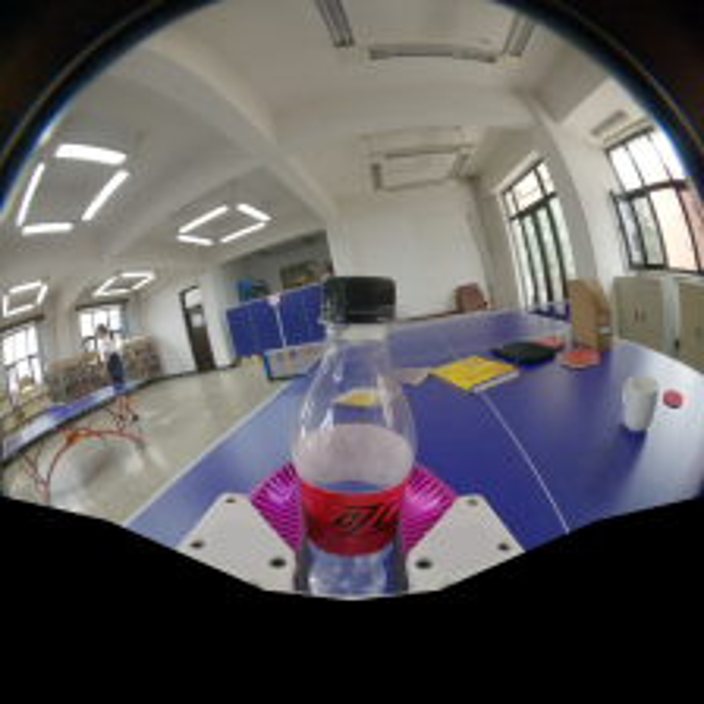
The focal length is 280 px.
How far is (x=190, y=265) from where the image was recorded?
20.233ft

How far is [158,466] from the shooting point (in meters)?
2.14

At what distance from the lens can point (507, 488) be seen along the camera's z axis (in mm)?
324

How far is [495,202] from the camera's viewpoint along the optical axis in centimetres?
508.1

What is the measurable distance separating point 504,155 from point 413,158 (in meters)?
1.84

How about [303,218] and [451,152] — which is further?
[303,218]

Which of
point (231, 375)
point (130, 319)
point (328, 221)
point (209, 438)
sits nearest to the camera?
point (209, 438)

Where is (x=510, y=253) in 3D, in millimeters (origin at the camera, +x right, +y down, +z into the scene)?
(3535, -2194, 5120)

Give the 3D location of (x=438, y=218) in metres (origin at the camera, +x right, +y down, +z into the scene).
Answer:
(2.066, -3.194, 5.845)

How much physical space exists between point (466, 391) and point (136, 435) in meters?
4.47

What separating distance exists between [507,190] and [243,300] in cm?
804.9

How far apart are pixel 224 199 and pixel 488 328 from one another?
16.745 ft

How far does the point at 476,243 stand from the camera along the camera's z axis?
19.200 feet

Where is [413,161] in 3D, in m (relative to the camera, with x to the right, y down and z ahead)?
(1.195, -3.724, 4.365)

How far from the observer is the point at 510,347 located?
38.79 inches

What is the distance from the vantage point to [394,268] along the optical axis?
20.558 feet

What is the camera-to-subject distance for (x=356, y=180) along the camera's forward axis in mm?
5035

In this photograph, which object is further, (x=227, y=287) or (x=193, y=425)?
(x=227, y=287)

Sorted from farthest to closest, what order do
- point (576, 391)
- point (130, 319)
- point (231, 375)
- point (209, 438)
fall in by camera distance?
1. point (130, 319)
2. point (231, 375)
3. point (209, 438)
4. point (576, 391)

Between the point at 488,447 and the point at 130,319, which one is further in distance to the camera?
the point at 130,319

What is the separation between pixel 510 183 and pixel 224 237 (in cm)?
656.9

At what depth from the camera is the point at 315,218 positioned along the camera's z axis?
6.21m

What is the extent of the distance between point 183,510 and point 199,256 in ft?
25.69
